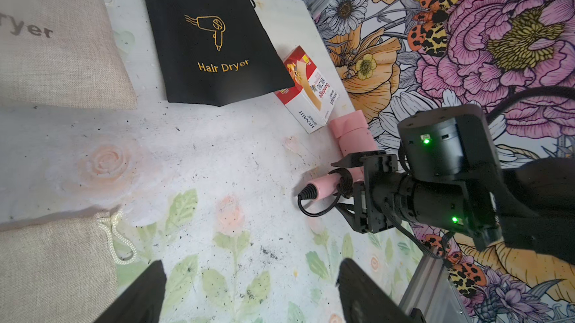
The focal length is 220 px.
- In this shot, which object is farther from the gripper's fingertips, the pink hair dryer located at (349, 127) or the beige pouch located at (31, 48)?
- the pink hair dryer
- Moving the pink hair dryer located at (349, 127) horizontally to reach the black pouch located at (221, 63): right or left?
- left
- On the screen, to get to the pink hair dryer located at (349, 127), which vertical direction does the black pouch located at (221, 63) need to take?
- down
